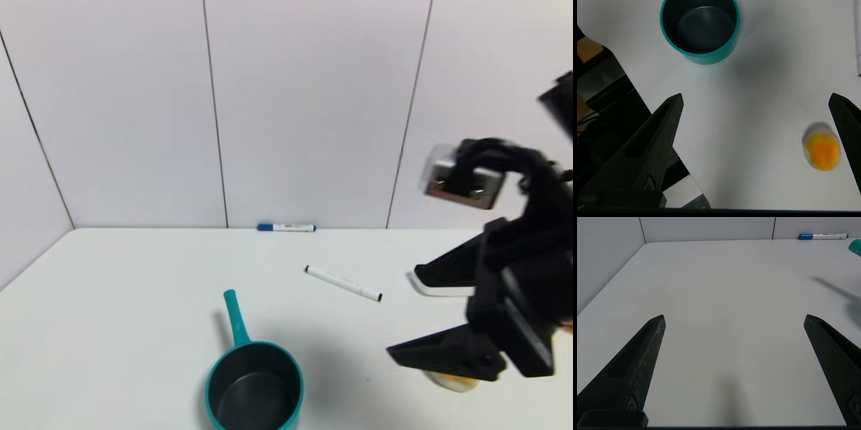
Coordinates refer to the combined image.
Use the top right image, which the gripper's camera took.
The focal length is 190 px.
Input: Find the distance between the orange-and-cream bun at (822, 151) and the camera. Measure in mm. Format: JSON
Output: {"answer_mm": 271}
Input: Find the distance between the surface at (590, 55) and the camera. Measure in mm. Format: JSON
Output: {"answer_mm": 397}
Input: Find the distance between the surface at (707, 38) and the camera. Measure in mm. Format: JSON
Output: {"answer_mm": 341}
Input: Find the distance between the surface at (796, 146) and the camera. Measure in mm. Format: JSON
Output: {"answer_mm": 316}
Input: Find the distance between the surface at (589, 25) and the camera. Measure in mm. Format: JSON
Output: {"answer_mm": 371}
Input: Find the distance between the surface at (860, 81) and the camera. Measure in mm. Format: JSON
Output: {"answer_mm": 309}
